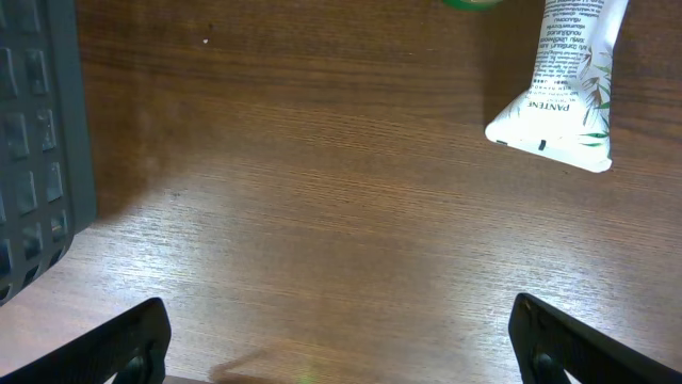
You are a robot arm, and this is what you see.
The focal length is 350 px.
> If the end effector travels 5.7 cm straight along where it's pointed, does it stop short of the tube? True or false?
true
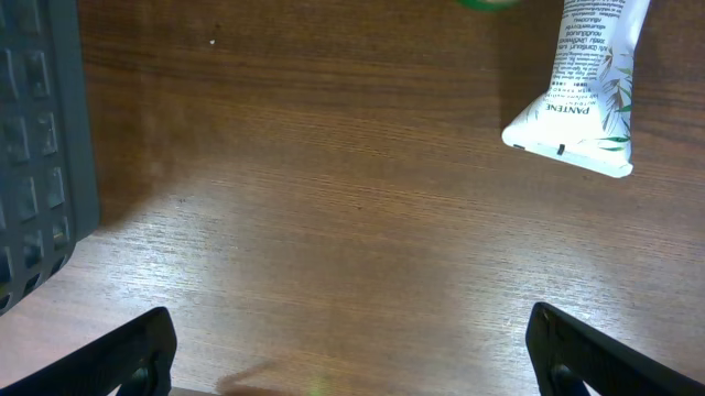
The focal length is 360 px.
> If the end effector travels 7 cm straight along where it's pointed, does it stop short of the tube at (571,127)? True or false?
true
